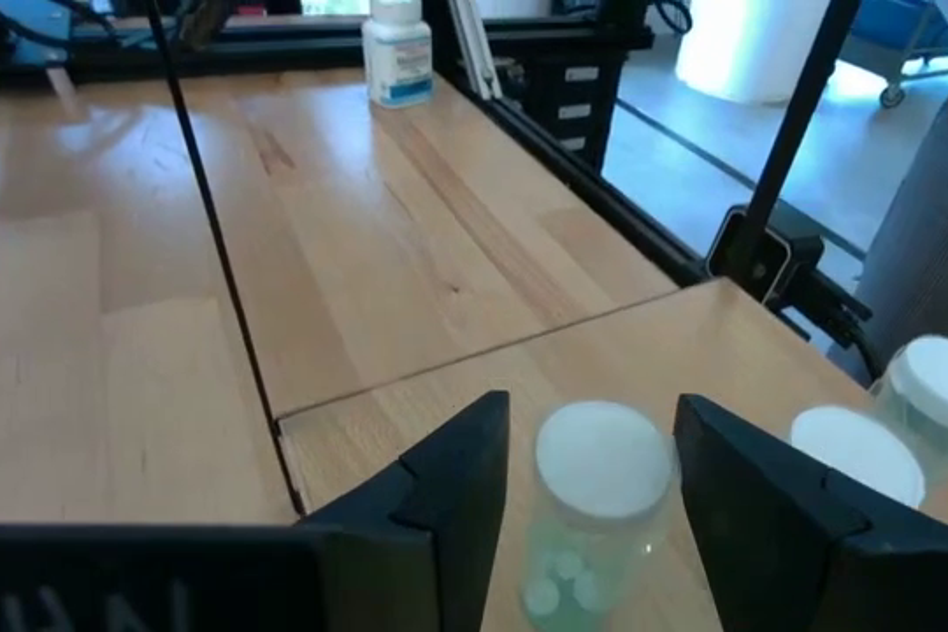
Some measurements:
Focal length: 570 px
Operator: In the gripper's own frame, what is the left/right and up/down move toward the bottle at (395, 32) (cm)? Count right and up as positive.
Robot: -12.7, 11.7
Operator: What lateral correction lines the TCP up with the white cap at (947, 376) (cm)? Count right as positive.
Robot: 8.7
Operator: How far forward along the tool axis does the white cap at (947, 376) sit relative to the gripper's fingertips (cm)?
Robot: 2.7
Operator: How much approach distance remains between the fingertips and the bottle at (395, 32) (cm)?
Robot: 39.4
